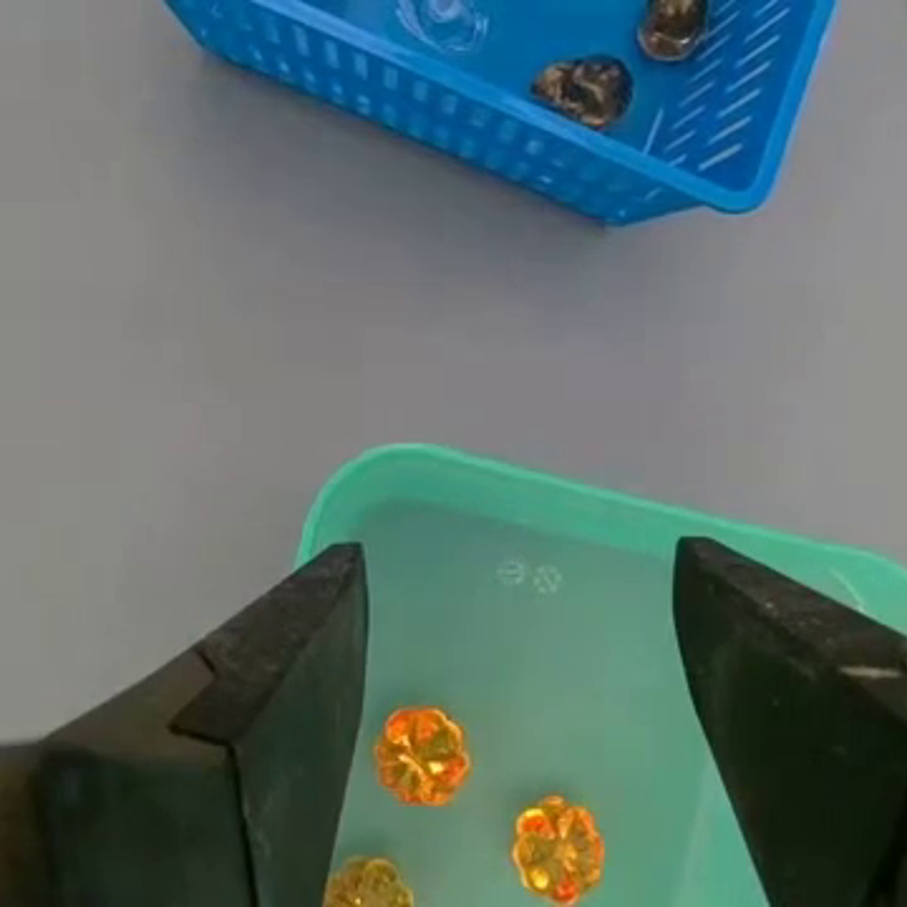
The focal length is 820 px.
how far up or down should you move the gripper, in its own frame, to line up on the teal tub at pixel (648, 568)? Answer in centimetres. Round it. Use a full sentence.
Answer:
In the gripper's frame, the vertical correction needed to align with the teal tub at pixel (648, 568) is 5 centimetres down.
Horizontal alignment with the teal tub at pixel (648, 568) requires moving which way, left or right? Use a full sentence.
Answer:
For alignment with the teal tub at pixel (648, 568), the direction of travel is right.
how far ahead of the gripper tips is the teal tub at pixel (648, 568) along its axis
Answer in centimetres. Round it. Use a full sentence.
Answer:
The forward distance from the fingertips along the tool axis to the teal tub at pixel (648, 568) is 10 centimetres.
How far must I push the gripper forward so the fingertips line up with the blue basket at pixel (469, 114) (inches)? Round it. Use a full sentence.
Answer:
Along the tool axis, the blue basket at pixel (469, 114) sits beyond the tool tip by 4 inches.
